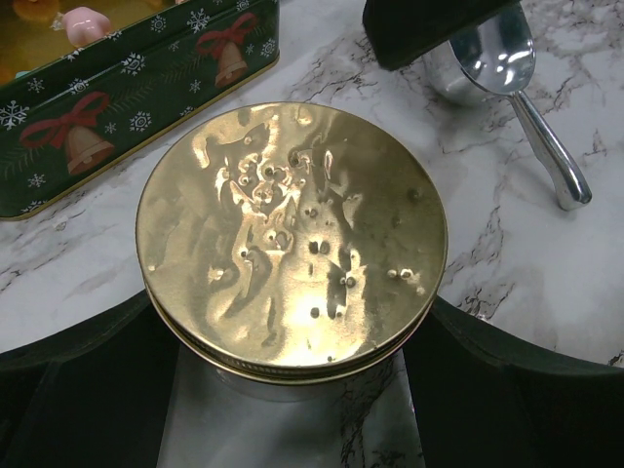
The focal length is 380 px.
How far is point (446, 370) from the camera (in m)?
0.090
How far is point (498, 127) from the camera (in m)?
0.217
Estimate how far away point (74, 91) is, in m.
0.140
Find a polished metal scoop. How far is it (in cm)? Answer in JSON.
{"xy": [486, 58], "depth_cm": 19.9}
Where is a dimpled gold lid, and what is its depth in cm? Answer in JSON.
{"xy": [291, 224], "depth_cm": 9.8}
